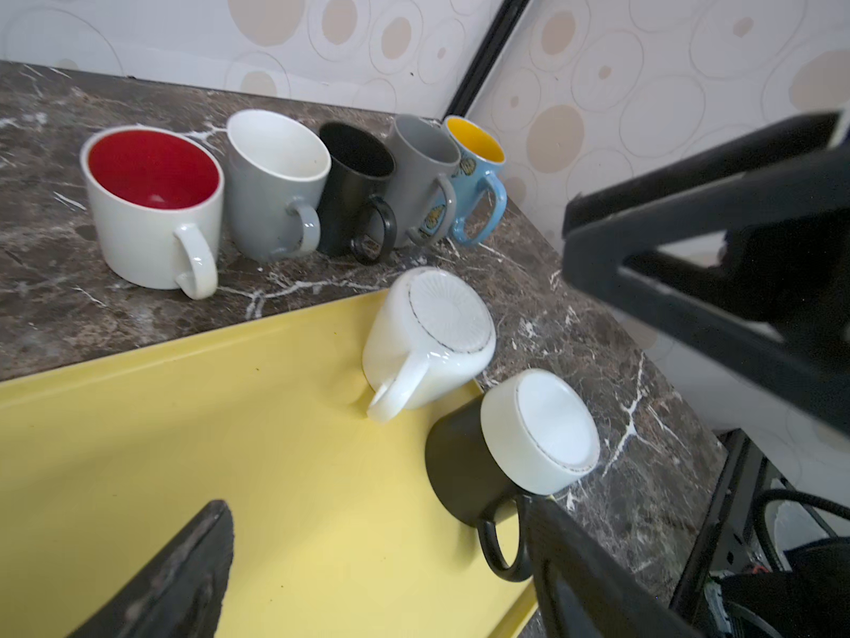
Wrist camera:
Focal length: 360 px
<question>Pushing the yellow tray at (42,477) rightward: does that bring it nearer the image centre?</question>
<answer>yes</answer>
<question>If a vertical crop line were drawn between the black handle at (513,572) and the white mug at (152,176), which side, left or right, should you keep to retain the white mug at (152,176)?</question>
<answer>left</answer>
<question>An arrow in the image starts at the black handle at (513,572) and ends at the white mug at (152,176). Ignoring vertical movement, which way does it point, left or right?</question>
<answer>left</answer>
